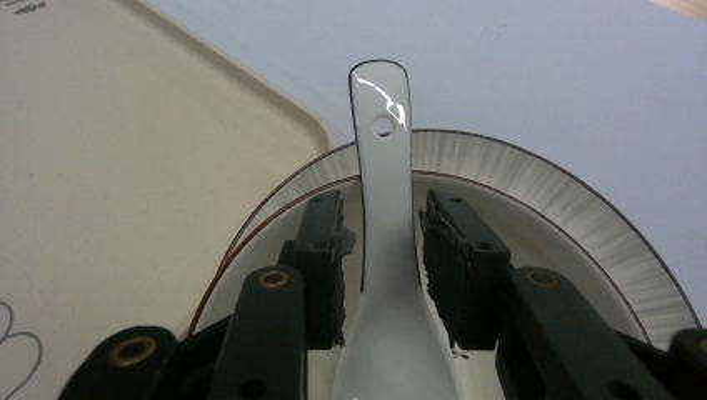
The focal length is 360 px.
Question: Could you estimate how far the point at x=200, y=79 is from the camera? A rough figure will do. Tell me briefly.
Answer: 22 centimeters, roughly.

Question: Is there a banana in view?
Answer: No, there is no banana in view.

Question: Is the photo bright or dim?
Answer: Somewhat dim, with soft lighting

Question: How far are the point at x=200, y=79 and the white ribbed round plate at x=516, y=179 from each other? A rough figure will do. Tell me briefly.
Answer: Around 19 centimeters, point to point.

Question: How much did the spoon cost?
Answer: The photo can't show what the spoon cost.

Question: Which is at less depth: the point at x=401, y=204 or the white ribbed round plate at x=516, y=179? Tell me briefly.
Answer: The point at x=401, y=204, it seems.

